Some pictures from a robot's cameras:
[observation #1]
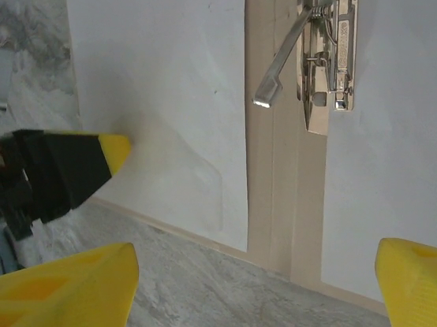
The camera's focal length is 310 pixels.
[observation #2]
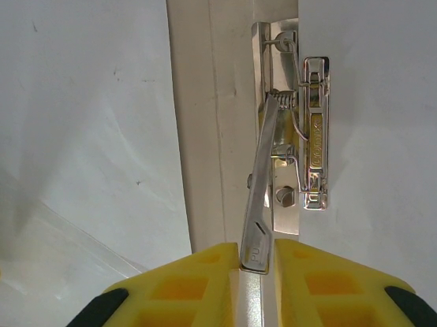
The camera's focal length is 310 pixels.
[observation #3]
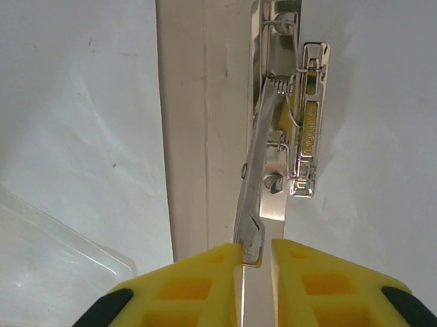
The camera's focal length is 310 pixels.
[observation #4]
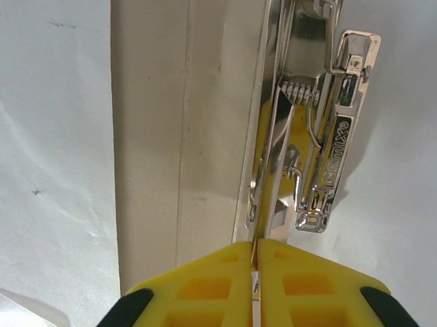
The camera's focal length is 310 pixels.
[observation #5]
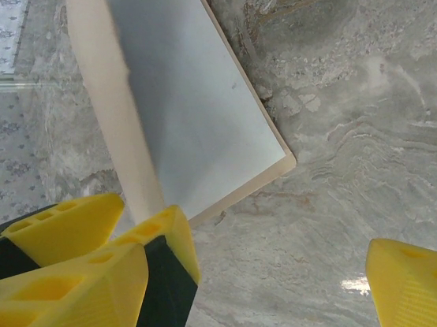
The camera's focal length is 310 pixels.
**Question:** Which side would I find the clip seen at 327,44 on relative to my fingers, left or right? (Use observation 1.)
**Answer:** Right.

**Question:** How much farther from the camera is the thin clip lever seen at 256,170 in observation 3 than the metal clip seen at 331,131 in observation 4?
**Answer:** 2.3 cm.

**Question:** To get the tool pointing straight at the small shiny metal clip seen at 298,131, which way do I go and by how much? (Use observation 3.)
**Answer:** Right: 1.9 cm / up: 1.7 cm.

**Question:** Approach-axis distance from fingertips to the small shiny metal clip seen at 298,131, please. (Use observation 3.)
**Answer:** 5.5 cm.

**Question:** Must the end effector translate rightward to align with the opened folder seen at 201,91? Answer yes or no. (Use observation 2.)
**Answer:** No.

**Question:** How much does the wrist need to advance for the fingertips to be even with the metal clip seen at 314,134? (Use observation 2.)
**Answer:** 5.7 cm.

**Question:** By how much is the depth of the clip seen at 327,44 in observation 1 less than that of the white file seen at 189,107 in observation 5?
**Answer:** 12.3 cm.

